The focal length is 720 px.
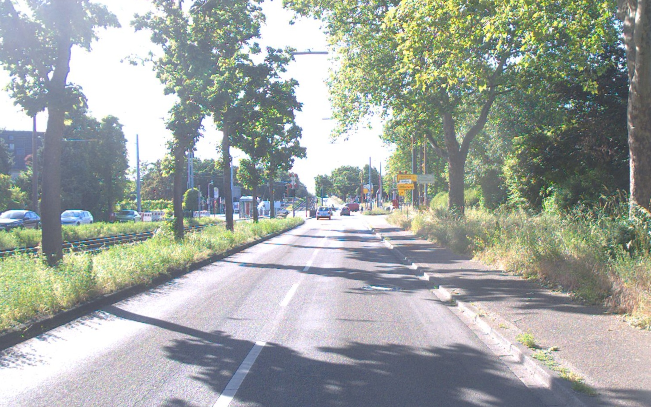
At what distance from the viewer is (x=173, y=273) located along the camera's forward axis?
51.7 ft

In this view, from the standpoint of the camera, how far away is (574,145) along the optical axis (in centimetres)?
2590

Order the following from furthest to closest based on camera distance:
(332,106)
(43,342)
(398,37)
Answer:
(332,106) > (398,37) > (43,342)

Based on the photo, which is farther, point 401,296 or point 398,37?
point 398,37

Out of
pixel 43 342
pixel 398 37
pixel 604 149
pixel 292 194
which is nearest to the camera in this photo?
pixel 43 342

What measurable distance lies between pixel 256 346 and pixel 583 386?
3.54 m

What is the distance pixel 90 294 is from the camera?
36.5 ft

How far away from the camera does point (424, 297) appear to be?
39.4 ft

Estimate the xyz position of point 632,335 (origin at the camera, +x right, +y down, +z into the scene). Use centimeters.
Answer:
(328, 135, 748)

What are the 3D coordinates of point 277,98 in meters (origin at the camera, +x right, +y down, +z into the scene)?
(-2.19, -4.60, 33.29)

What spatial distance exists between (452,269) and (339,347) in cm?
879

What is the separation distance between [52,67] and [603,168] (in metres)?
20.5

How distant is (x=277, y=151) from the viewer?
51.2 meters

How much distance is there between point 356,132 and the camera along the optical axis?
35.3 metres

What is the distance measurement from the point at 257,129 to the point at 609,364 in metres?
36.6

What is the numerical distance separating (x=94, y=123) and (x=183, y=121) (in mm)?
56983

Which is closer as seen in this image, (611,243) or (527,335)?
(527,335)

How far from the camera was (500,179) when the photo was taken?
47416 millimetres

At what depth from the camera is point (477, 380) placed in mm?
6345

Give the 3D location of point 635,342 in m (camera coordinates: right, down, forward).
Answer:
(3.21, 1.37, 7.26)

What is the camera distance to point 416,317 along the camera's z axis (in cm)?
985

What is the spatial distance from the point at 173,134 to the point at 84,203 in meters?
48.7

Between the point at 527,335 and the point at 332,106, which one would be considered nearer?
the point at 527,335
